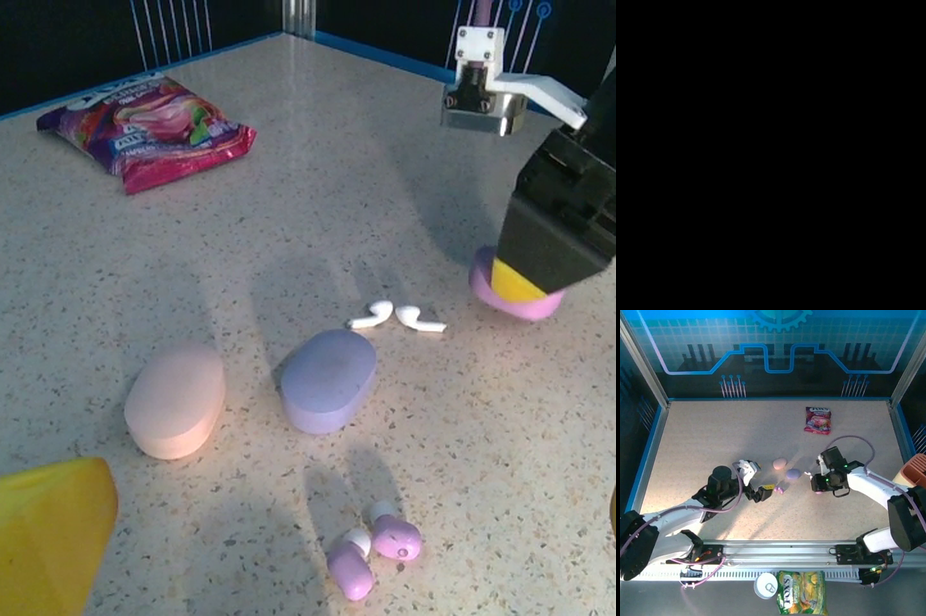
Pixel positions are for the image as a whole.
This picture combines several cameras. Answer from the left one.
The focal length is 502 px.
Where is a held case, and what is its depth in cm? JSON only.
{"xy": [533, 308], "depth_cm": 29.3}
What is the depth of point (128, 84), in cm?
45.1
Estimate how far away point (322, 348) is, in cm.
26.5
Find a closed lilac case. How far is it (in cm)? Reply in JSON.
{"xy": [327, 377], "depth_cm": 25.1}
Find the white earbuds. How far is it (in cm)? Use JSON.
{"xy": [409, 314], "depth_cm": 31.3}
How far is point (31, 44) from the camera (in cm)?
50.1
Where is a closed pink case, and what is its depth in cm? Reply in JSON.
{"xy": [177, 402], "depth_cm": 23.5}
